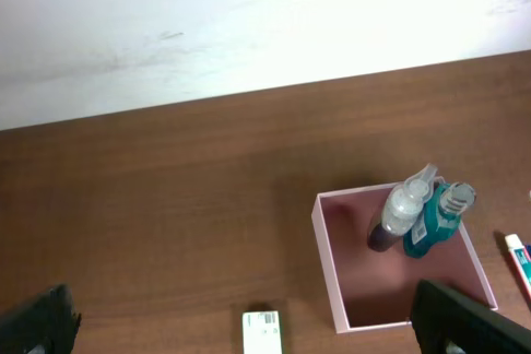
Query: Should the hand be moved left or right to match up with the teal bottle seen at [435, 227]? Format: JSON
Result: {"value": "right"}
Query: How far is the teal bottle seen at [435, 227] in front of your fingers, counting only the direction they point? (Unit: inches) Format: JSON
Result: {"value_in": 12.4}
